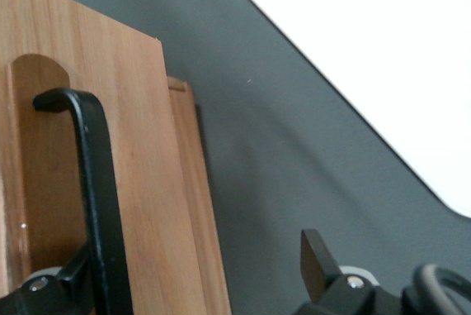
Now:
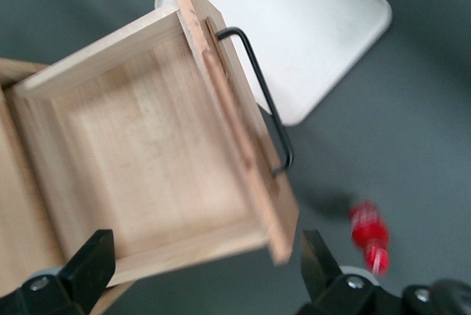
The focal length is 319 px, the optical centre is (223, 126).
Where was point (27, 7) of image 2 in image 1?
out of view
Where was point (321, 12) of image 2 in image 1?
out of view
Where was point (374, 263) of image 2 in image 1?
out of view
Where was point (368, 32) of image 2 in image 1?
out of view
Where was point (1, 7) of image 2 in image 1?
out of view
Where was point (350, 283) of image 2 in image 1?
on the gripper
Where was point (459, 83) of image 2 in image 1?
out of view
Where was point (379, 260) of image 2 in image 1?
out of view
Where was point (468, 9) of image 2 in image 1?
out of view
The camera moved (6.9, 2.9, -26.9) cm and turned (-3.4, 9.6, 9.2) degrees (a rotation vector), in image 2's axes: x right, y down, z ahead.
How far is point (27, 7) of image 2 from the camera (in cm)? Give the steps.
Same point in image 1: out of view, so can't triangulate
Estimated depth: about 75.6 cm
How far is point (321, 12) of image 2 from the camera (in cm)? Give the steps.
Same point in image 1: out of view, so can't triangulate
Estimated depth: about 56.6 cm
